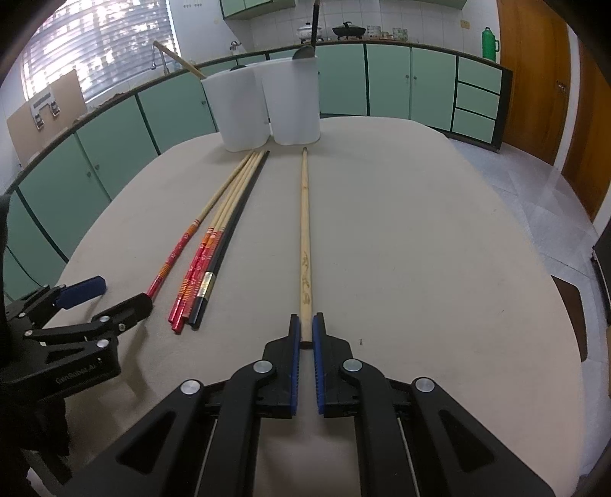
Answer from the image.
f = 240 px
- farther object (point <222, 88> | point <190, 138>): point <190, 138>
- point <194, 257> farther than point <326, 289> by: 26 millimeters
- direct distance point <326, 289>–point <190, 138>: 1630 millimeters
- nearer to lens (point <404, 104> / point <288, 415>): point <288, 415>
